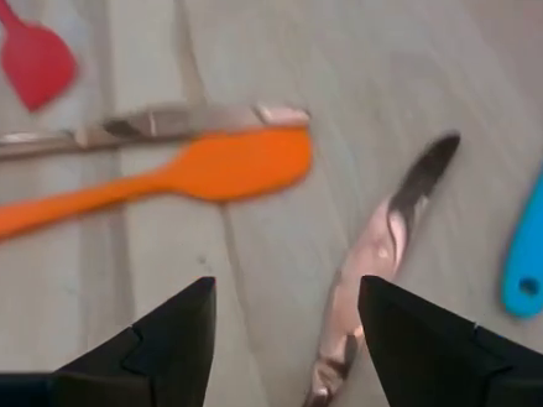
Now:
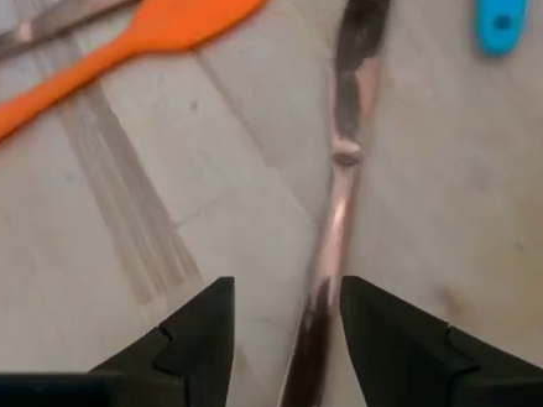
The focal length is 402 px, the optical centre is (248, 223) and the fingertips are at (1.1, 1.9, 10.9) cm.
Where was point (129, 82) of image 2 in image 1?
[153, 215]
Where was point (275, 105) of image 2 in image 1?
[276, 286]
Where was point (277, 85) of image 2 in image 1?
[285, 266]
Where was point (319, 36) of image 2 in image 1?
[342, 226]
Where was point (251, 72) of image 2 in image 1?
[266, 243]
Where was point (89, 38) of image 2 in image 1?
[134, 162]
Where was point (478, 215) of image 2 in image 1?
out of view
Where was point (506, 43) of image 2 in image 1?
[529, 310]
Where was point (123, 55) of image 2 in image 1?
[153, 188]
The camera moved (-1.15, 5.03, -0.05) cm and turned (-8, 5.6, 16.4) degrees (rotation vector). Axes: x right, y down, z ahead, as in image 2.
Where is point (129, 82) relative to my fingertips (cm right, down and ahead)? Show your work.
In image 1: (153, 215)
Lens distortion: small
Without the rotation = (153, 215) rotated by (8, -5.6, -16.4) degrees = (103, 192)
Disparity in y = 192 - 82 = 110 px
Pixels from centre = 192 - 223 = -31 px
Depth = (focal length * move down - pixels from centre * move ahead) / disparity = (402 * 5.03 - (-31) * (-0.05)) / 110 = (2022.06 - 1.55) / 110 = 2020.51 / 110 = 18.4 cm
Right of the camera = (x - centre x) * depth / focal length = (129 - 248) * 18.4 / 402 = -5.4 cm
Down from the camera = (y - centre y) * depth / focal length = (82 - 223) * 18.4 / 402 = -6.5 cm
Offset = (right, down, depth) - fingertips = (-5.4, -6.5, 18.4) - (1.1, 1.9, 10.9) = (-6.5, -8.4, 7.5) cm
Between the fingers? no
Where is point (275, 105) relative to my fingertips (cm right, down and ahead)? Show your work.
In image 1: (276, 286)
Lens distortion: small
Without the rotation = (276, 286) rotated by (8, -5.6, -16.4) degrees = (246, 225)
Disparity in y = 225 - 105 = 120 px
Pixels from centre = 225 - 223 = 2 px
Depth = (focal length * move down - pixels from centre * move ahead) / disparity = (402 * 5.03 - 2 * (-0.05)) / 120 = (2022.06 - (-0.1)) / 120 = 2022.16 / 120 = 16.9 cm
Right of the camera = (x - centre x) * depth / focal length = (275 - 248) * 16.9 / 402 = 1.1 cm
Down from the camera = (y - centre y) * depth / focal length = (105 - 223) * 16.9 / 402 = -5.0 cm
Offset = (right, down, depth) - fingertips = (1.1, -5.0, 16.9) - (1.1, 1.9, 10.9) = (0.0, -6.9, 6.0) cm
Between the fingers? no
